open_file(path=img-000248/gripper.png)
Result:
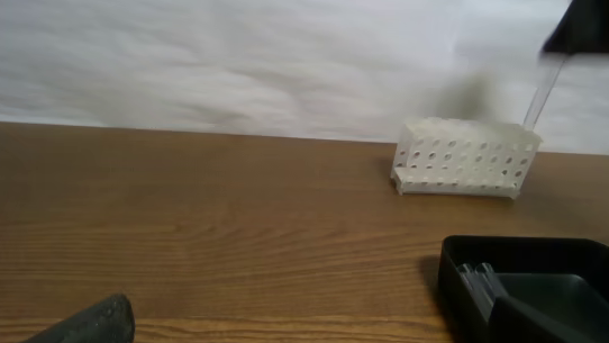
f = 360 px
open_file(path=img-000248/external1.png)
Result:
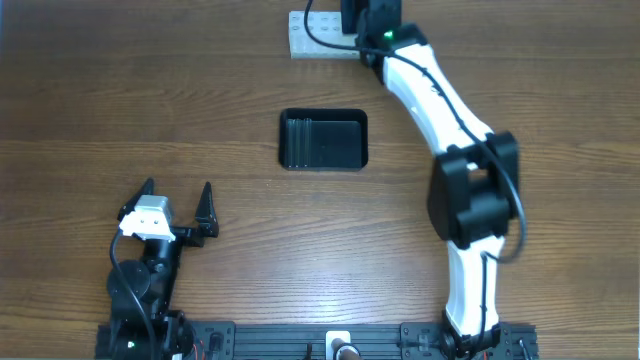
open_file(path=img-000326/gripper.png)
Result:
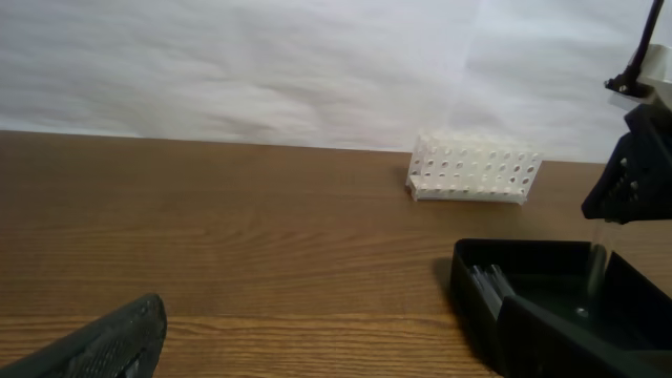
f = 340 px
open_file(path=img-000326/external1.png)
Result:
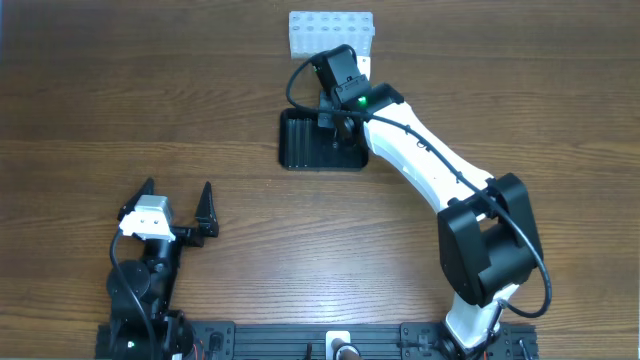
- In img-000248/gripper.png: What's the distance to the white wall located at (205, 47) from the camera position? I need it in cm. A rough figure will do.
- approximately 57 centimetres
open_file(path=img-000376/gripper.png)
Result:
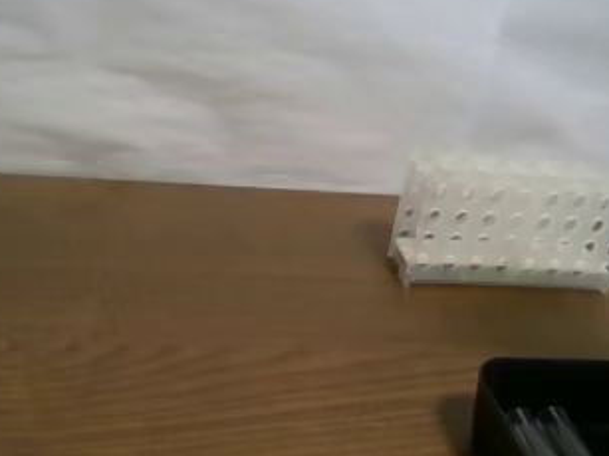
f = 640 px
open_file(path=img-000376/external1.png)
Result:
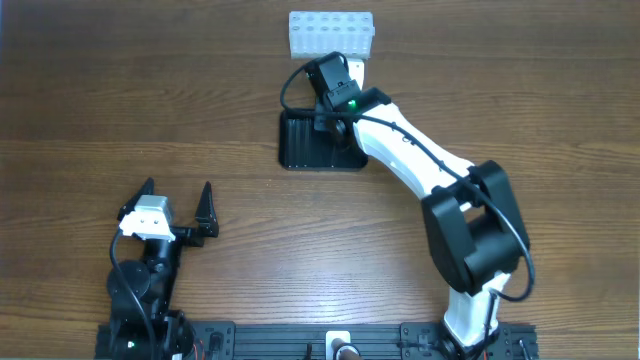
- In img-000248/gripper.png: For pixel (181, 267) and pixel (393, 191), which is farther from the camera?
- pixel (393, 191)
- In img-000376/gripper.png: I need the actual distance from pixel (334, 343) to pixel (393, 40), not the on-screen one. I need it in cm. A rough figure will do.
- approximately 31 centimetres
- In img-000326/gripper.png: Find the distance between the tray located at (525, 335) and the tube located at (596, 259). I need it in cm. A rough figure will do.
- approximately 33 centimetres
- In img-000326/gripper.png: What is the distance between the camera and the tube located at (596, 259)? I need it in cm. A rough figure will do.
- approximately 33 centimetres
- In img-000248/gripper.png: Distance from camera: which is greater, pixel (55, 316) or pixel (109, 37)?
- pixel (109, 37)
